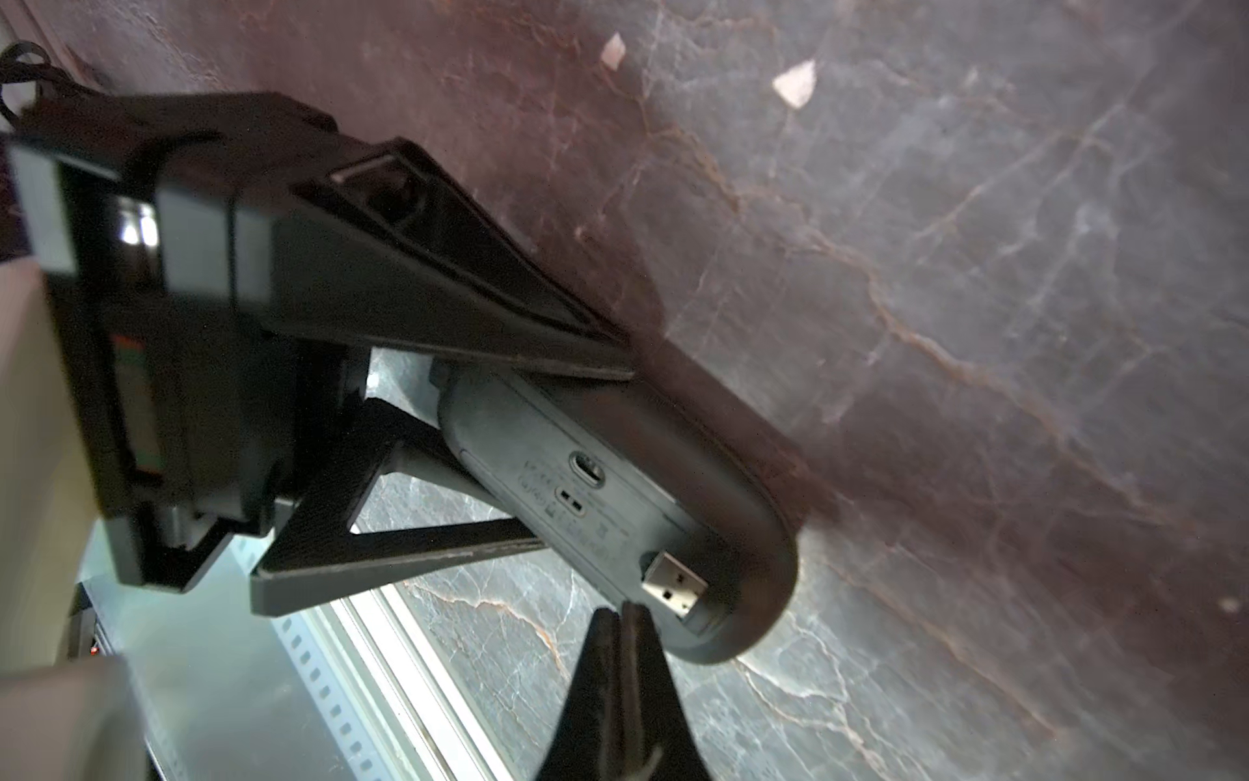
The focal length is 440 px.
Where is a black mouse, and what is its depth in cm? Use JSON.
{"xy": [609, 474], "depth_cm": 11.0}
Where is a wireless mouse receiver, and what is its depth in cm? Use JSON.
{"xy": [671, 581], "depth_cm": 10.7}
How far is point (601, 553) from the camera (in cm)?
11.5
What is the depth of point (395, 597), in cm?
21.0
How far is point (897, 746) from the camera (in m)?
0.11
